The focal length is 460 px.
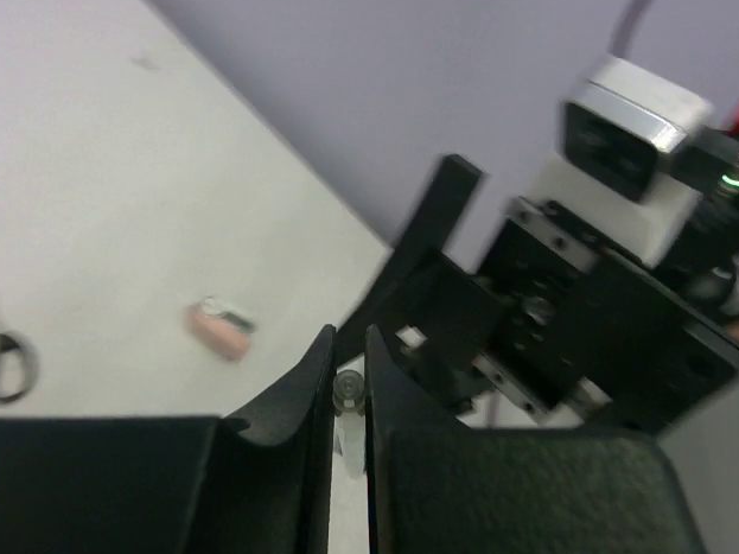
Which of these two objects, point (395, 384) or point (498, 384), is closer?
point (395, 384)

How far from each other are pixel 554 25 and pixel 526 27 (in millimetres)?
33

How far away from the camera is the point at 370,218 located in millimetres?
773

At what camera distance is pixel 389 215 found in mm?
762

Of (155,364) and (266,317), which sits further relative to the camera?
(266,317)

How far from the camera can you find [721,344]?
0.511ft

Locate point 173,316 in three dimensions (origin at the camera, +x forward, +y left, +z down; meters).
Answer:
(0.433, 0.183, 0.037)

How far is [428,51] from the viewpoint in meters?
0.61

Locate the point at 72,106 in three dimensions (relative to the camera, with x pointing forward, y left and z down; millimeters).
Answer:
(463, 298, -171)

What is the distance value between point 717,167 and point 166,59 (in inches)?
24.61

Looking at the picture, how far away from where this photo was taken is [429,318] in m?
0.25

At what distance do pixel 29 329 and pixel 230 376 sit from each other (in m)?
0.17

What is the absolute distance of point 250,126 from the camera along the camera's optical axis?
64.4 centimetres

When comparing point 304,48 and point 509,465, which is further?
point 304,48

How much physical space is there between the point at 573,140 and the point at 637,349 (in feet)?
0.28

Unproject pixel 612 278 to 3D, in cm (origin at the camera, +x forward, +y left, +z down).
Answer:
(17.9, -9.5, 0.0)

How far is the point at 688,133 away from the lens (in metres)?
0.15

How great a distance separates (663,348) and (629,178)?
64 millimetres

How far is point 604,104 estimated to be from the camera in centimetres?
15.8

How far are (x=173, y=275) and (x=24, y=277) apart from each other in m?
0.12

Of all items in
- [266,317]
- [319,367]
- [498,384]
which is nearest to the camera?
[319,367]

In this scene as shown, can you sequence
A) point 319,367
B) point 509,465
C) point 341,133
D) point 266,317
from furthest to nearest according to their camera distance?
1. point 341,133
2. point 266,317
3. point 319,367
4. point 509,465

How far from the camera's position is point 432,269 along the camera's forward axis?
0.22 metres
